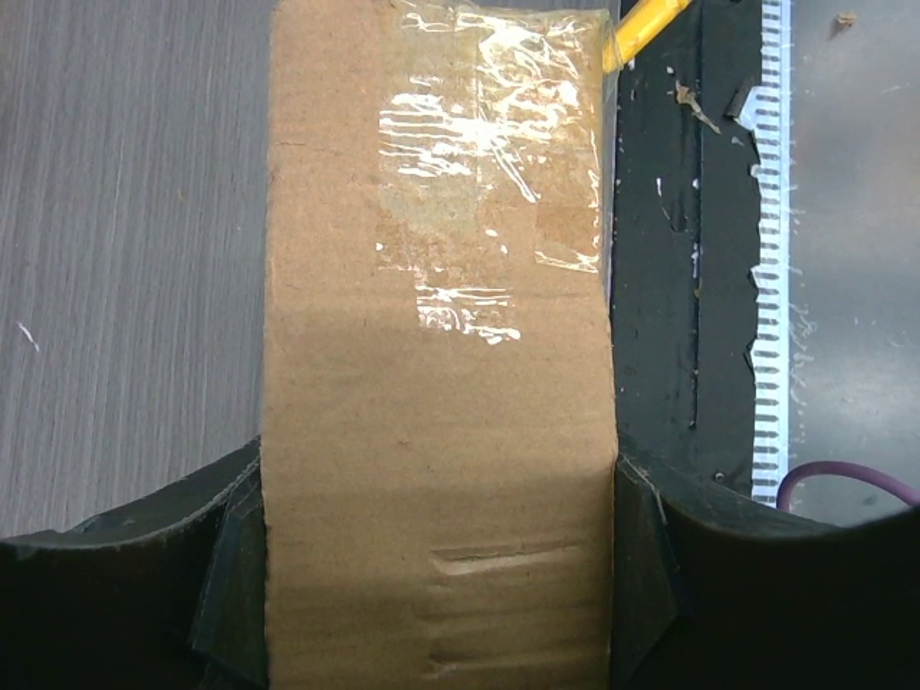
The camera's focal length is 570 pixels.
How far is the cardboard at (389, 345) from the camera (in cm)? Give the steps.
Physical size ≈ 6.0 cm
Opposite edges: (266, 345), (610, 345)
Size in pixels = 610 - 266 = 344 px
Depth = focal length · physical size / size in pixels = 570 · 6.0 / 344 = 9.9 cm
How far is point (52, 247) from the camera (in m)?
0.359
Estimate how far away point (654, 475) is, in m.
0.093
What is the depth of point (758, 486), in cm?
37.9
